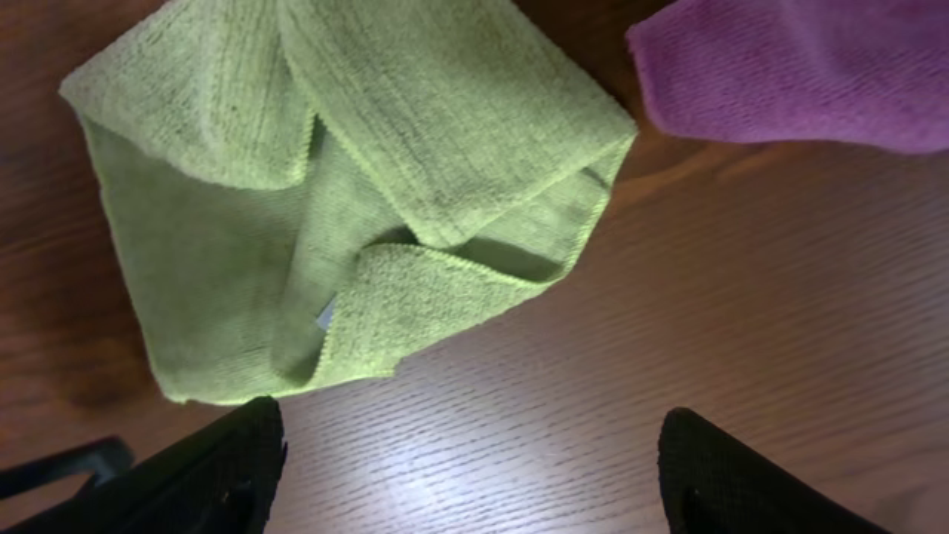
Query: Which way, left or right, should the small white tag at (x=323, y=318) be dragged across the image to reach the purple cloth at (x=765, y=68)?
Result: right
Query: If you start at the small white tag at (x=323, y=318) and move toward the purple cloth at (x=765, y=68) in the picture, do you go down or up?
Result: up
